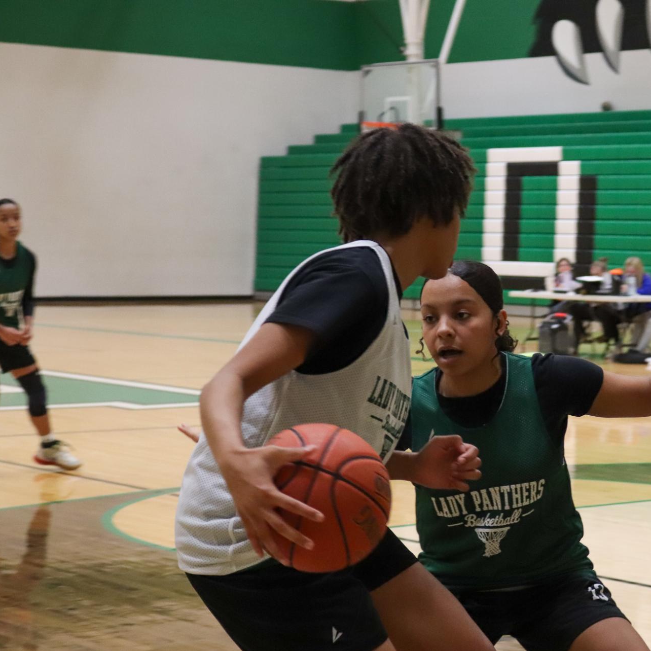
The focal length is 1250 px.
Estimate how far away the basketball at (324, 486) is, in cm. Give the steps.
Edges: (327, 423), (327, 572)
Physical span ≈ 25.4 cm
Span in the image = 572 − 423 = 149 px
Depth = focal length × physical span / span in the image = 1250 × 25.4 / 149 = 213.1 cm
